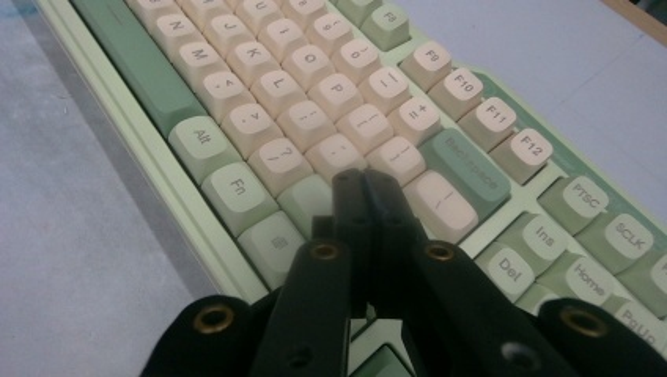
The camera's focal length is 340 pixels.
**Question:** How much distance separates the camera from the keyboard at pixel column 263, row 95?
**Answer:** 5.3 inches

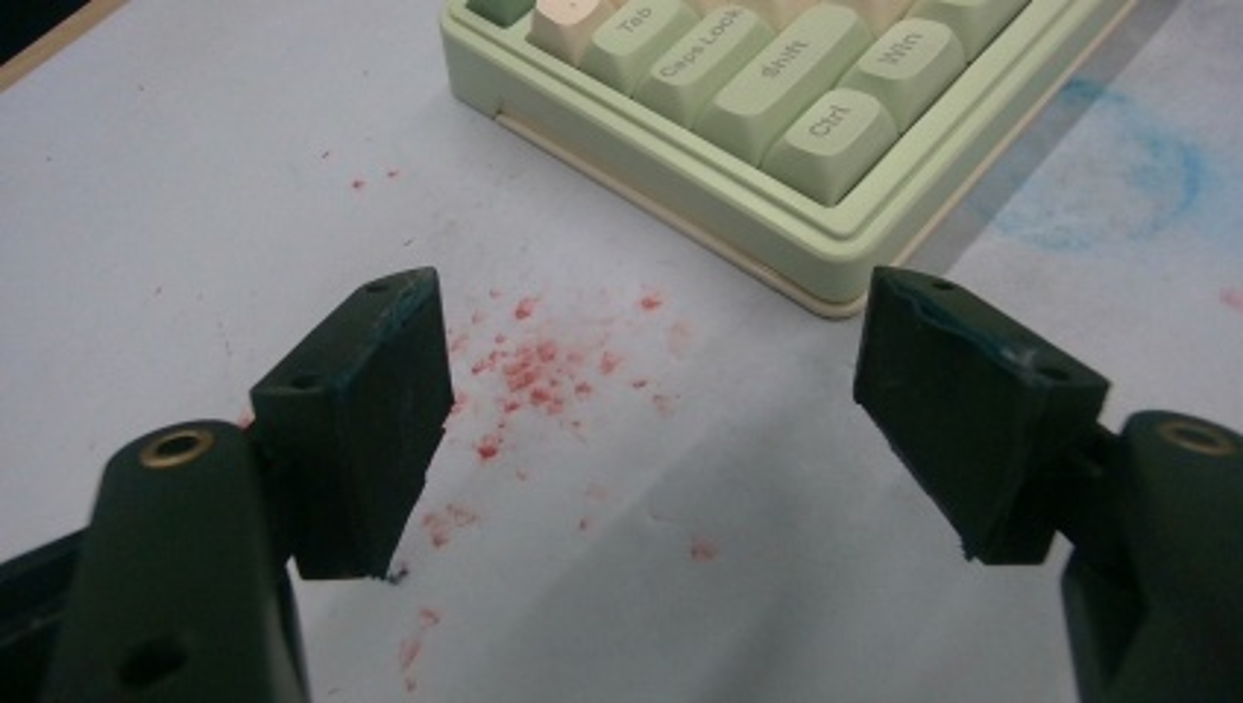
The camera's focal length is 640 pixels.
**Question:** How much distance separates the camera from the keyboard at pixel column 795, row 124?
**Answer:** 5.0 inches

